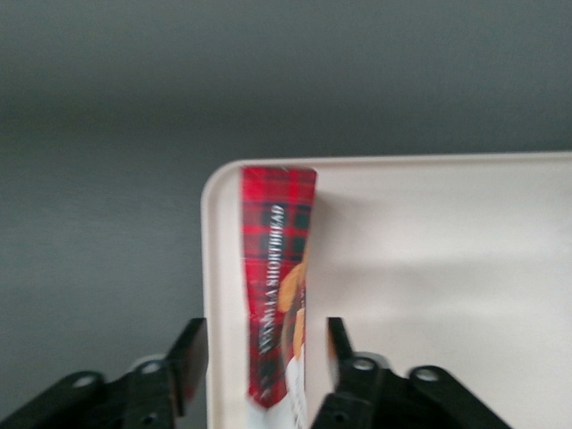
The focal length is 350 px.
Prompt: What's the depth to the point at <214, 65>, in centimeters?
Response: Approximately 28 centimeters

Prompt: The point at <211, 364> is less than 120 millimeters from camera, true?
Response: Nope

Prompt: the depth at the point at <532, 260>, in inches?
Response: Approximately 11 inches

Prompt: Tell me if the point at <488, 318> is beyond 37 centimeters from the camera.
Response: Nope

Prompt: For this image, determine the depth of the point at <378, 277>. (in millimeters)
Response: Approximately 283 millimeters

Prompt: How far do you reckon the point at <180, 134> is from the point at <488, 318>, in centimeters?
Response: Approximately 30 centimeters

